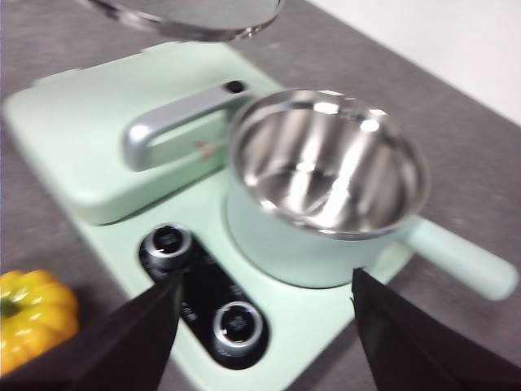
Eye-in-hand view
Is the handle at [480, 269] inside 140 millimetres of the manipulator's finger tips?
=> no
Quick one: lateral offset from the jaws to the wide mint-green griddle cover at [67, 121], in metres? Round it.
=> From here, 0.18 metres left.
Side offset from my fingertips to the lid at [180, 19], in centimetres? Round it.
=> It comes to 6 centimetres left.
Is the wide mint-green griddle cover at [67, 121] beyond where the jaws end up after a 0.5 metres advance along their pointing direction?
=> no
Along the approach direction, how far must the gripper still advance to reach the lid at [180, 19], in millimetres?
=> About 192 millimetres along the axis.
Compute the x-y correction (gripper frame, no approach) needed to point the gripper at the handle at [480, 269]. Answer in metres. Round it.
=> Move 0.15 metres right and 0.08 metres down.
